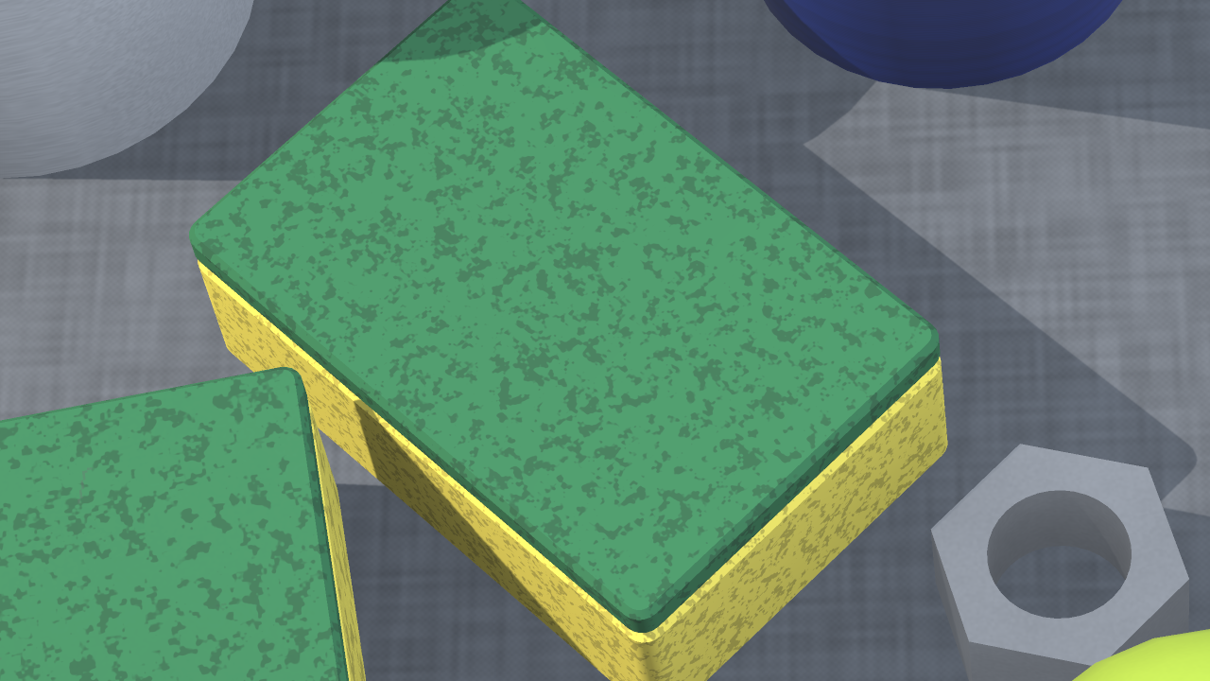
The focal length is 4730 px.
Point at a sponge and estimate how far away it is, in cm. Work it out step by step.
Position in the image: (576, 340)
Endpoints: (320, 112), (834, 557)
Size in pixels = √((834 - 320)² + (557 - 112)²) = 680 px
True size ≈ 9.9 cm
Distance = focal length × true size / size in pixels = 4730 × 9.9 / 680 = 68.9 cm
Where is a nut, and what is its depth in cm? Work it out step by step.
Position in the image: (1046, 516)
Endpoints: (942, 600), (1166, 517)
Size in pixels = √((1166 - 942)² + (600 - 517)²) = 239 px
True size ≈ 3.4 cm
Distance = focal length × true size / size in pixels = 4730 × 3.4 / 239 = 67.3 cm
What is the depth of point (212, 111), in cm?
73.6
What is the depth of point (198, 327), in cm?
71.6
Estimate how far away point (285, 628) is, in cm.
64.8
